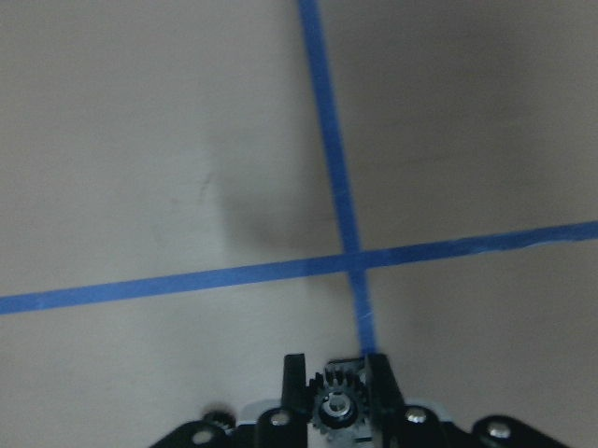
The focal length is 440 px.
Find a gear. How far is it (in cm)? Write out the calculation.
Location: (337, 391)
Opposite edges: (336, 370), (341, 429)
Span in the image = √((341 − 336)² + (429 − 370)²) = 59 px
Physical span ≈ 2.0 cm
Distance from the camera = focal length × physical span / span in the image = 440 × 2.0 / 59 = 14.9 cm
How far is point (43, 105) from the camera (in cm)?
21.9
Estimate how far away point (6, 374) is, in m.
0.236
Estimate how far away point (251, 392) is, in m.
0.238
